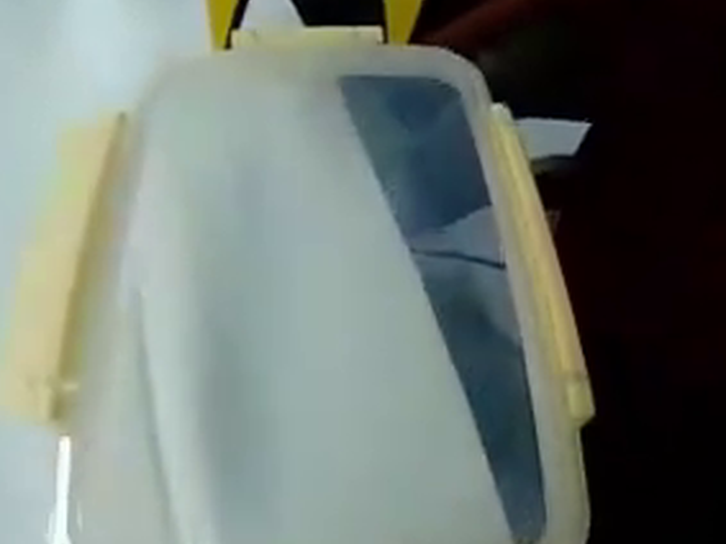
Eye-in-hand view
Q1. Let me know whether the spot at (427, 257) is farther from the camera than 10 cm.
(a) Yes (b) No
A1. a

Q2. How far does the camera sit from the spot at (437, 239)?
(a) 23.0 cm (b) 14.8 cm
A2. a

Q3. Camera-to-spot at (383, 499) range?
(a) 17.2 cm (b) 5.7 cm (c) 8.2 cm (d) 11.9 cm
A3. a

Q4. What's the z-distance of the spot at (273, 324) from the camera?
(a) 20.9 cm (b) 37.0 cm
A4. a

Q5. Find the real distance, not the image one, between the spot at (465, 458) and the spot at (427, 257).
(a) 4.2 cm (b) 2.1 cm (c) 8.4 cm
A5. c

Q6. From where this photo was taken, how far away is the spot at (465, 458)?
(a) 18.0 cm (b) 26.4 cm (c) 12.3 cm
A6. a

